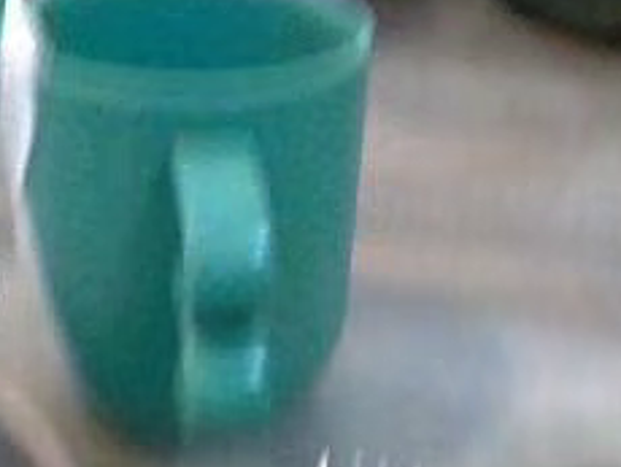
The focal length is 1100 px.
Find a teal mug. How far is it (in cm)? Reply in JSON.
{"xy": [182, 114], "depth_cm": 19.7}
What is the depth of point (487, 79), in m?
0.433
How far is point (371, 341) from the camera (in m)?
0.273
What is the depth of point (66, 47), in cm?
24.7
